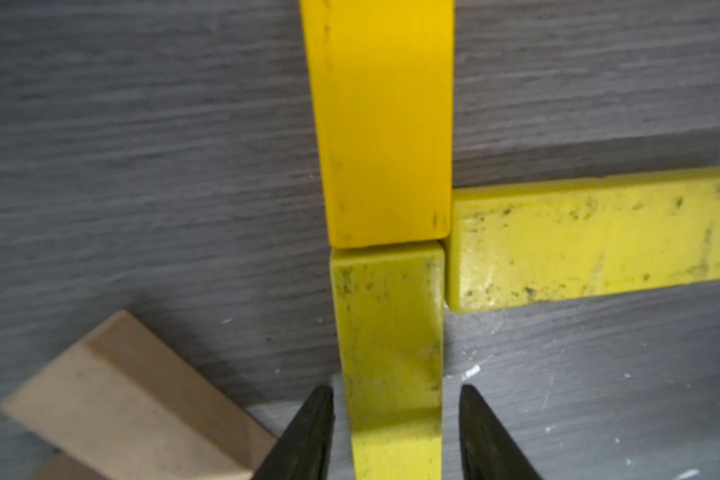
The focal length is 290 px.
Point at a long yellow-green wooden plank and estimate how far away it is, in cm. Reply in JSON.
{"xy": [385, 281], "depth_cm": 7.2}
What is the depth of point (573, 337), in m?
0.104
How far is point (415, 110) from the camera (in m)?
0.060
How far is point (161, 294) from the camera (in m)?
0.081
